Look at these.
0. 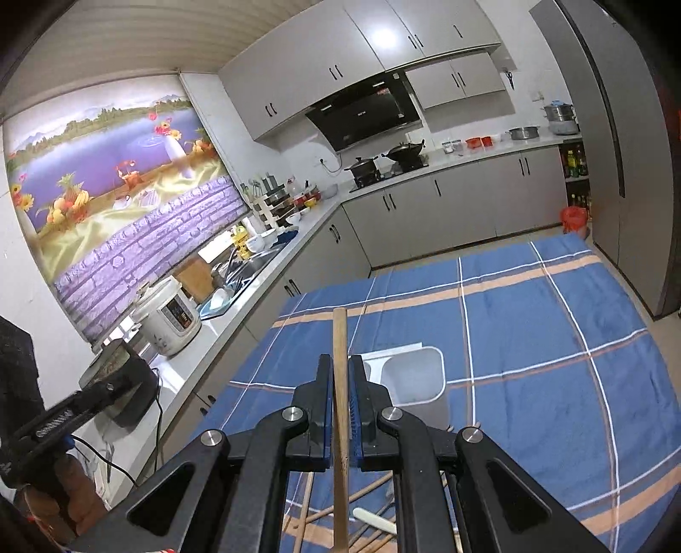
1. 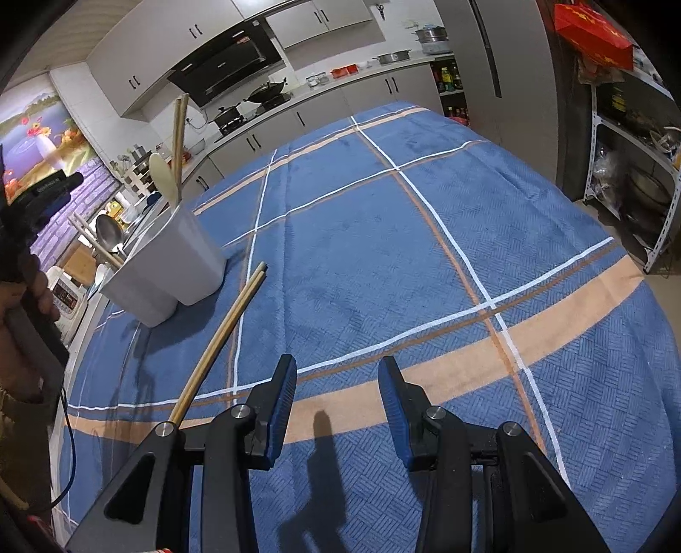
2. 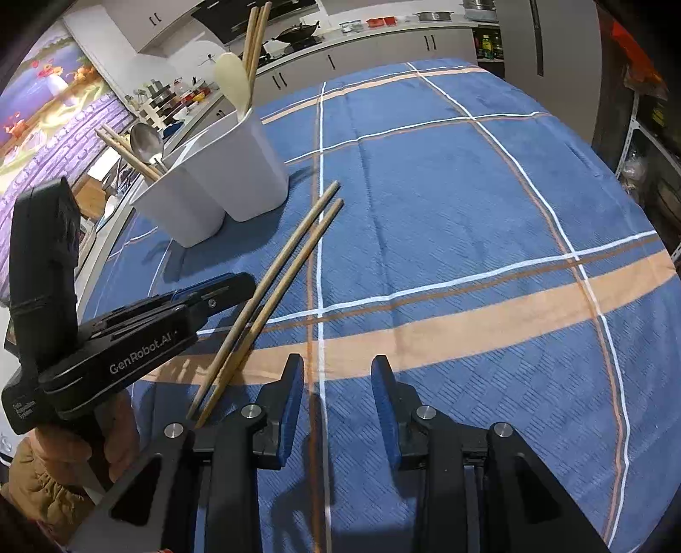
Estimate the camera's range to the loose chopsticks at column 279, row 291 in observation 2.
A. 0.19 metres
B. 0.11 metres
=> A. 0.19 metres
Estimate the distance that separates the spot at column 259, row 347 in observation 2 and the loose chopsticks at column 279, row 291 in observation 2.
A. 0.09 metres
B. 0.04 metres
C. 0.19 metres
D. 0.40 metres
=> B. 0.04 metres
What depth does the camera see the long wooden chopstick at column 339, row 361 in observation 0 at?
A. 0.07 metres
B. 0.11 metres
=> B. 0.11 metres
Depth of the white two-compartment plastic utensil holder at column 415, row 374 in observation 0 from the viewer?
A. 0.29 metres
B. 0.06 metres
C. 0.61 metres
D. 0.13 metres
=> A. 0.29 metres
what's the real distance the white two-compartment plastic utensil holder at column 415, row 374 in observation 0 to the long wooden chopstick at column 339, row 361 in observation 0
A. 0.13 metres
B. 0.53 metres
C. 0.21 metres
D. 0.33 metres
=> C. 0.21 metres
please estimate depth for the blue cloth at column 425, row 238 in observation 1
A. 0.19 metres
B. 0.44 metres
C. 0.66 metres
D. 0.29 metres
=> A. 0.19 metres
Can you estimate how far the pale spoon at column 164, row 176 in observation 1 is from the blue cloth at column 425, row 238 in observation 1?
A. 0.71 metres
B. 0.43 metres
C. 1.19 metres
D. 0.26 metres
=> D. 0.26 metres
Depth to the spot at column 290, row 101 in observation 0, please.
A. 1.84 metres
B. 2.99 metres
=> A. 1.84 metres
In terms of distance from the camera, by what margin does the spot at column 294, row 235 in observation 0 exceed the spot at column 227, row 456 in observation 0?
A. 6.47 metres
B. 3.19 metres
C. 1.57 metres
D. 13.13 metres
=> C. 1.57 metres
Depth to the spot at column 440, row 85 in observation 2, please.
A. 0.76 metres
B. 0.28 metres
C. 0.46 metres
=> B. 0.28 metres
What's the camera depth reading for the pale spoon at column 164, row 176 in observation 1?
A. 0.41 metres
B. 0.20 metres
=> B. 0.20 metres
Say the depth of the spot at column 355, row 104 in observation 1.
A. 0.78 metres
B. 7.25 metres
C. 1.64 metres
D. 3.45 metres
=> C. 1.64 metres
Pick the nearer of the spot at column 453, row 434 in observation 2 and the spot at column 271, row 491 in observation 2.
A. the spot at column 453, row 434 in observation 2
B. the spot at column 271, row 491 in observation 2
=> A. the spot at column 453, row 434 in observation 2
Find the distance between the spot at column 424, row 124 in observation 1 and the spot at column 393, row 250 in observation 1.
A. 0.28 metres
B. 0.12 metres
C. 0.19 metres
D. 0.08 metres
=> A. 0.28 metres
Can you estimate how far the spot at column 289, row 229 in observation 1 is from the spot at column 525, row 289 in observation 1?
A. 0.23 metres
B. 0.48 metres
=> A. 0.23 metres
